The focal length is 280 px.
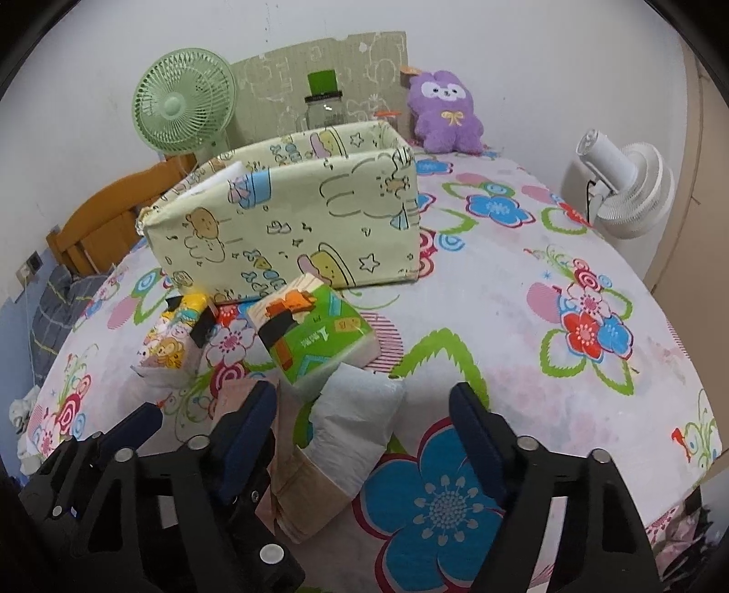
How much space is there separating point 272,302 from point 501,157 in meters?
0.50

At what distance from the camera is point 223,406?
14.0 cm

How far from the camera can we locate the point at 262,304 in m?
0.17

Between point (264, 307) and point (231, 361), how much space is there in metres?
0.05

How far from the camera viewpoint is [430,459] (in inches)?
4.59

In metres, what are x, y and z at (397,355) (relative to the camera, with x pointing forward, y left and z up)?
(0.162, -0.021, -0.025)

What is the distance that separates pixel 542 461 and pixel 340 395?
0.302ft

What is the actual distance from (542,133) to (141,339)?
34.82 inches

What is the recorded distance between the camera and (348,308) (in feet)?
0.53

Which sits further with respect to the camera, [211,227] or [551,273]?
[551,273]

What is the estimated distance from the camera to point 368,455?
0.11 meters

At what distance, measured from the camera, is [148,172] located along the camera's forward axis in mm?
532

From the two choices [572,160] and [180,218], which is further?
[572,160]

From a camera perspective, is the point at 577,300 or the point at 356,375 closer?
the point at 356,375

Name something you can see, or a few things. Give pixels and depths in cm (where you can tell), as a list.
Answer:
- cartoon-print tissue pack [168,342]: 15.8 cm
- purple plush [444,112]: 41.0 cm
- white fan [624,191]
- green tissue pack [314,333]: 14.9 cm
- pale yellow cartoon-print storage box [291,227]: 16.4 cm

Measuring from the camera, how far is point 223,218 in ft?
0.50

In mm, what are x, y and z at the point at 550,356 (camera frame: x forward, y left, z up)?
(142, -115, -27)

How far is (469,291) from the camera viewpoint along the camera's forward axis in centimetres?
19.0
